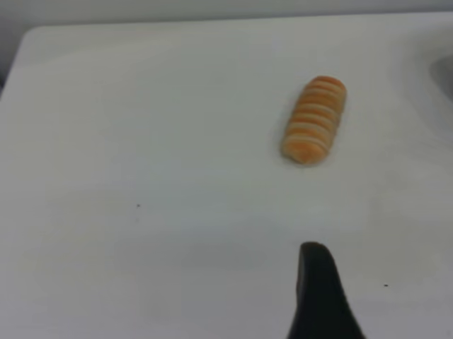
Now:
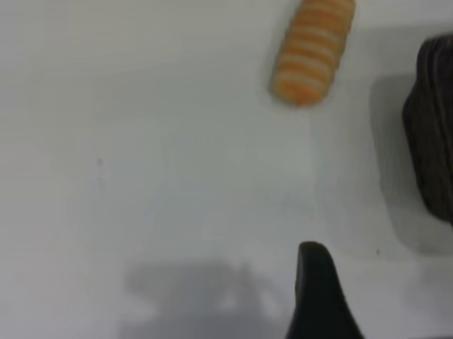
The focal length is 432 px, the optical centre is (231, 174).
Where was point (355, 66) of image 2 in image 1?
[352, 137]
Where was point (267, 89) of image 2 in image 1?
[279, 152]
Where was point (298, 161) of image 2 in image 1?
[308, 206]
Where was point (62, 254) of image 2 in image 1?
[98, 279]
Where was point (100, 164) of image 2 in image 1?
[138, 206]
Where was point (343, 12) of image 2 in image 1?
[338, 96]
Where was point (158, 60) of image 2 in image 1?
[191, 132]
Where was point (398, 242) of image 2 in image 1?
[406, 276]
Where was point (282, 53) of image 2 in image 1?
[290, 123]
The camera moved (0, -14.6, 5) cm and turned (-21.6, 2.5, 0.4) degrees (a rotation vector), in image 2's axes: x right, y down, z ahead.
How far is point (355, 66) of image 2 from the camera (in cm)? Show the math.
Same point in image 1: (352, 137)
Lens distortion: small
Corrected for the turn = (352, 137) rotated by (21.6, -2.5, -0.4) degrees = (343, -41)
Shift in y = -41 - 66 = -107 px
Pixels from centre = -41 - 174 = -215 px
Depth = (focal length · move down - pixels from centre · move ahead) / shift = (432 · (-14.6) - (-215) · 5) / (-107) = (-6307.2 - (-1075)) / (-107) = -5232.2 / (-107) = 48.9 cm
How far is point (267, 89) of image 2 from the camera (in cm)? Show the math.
Same point in image 1: (279, 152)
Lens distortion: small
Corrected for the turn = (279, 152) rotated by (21.6, -2.5, -0.4) degrees = (263, -23)
Shift in y = -23 - 89 = -112 px
Pixels from centre = -23 - 174 = -197 px
Depth = (focal length · move down - pixels from centre · move ahead) / shift = (432 · (-14.6) - (-197) · 5) / (-112) = (-6307.2 - (-985)) / (-112) = -5322.2 / (-112) = 47.5 cm
